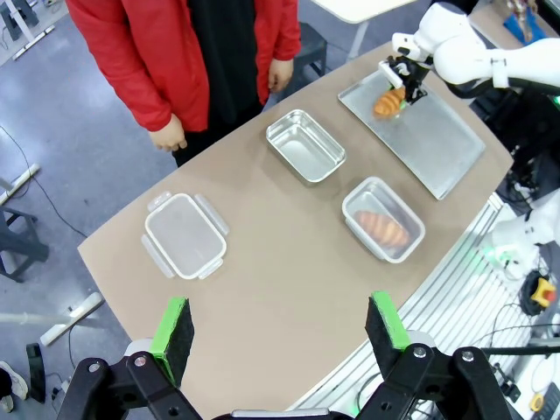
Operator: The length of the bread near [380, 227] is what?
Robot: approximately 13.0 centimeters
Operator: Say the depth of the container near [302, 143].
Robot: approximately 79.9 centimeters
